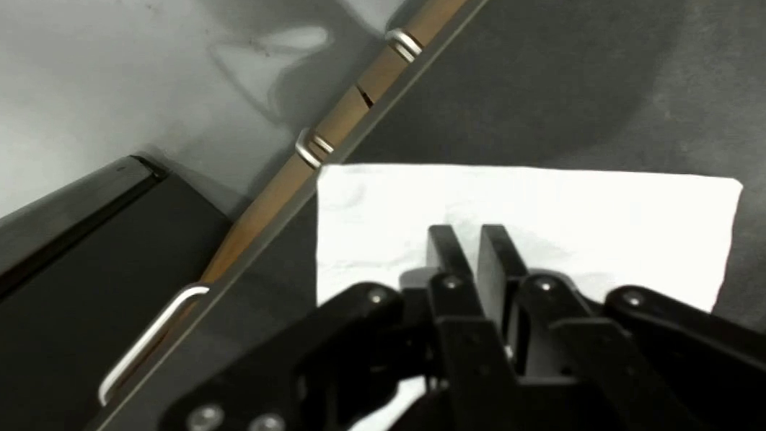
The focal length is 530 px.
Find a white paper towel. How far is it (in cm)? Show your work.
Position in the image: (621, 228)
Opposite edges: (318, 233), (730, 240)
Size in the image = √((730 - 318)² + (240 - 233)²) = 412 px
Actual size ≈ 15.1 cm
Depth = focal length × actual size / size in the image = 530 × 15.1 / 412 = 19.4 cm
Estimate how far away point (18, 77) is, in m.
0.970
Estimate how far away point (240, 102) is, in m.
1.005
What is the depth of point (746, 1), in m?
0.173
